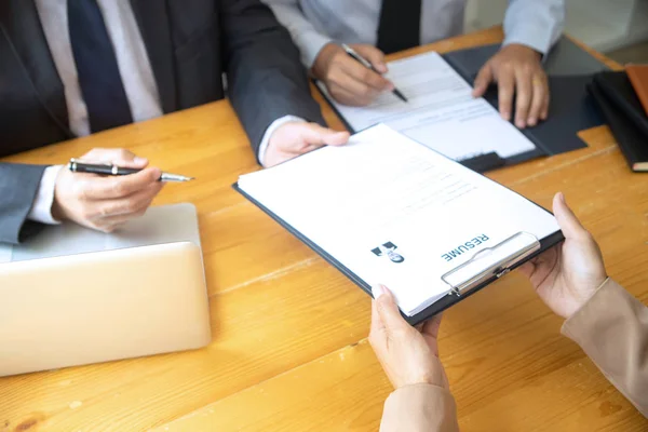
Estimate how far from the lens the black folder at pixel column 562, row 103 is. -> Close to 140.6 centimetres.
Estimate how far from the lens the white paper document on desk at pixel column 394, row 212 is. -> Close to 107.7 centimetres.
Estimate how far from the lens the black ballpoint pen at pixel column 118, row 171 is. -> Close to 113.2 centimetres.
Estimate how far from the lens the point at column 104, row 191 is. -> Close to 110.8 centimetres.
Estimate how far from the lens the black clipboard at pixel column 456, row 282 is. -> Close to 98.3 centimetres.
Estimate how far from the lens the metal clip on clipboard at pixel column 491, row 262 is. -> Close to 100.0 centimetres.
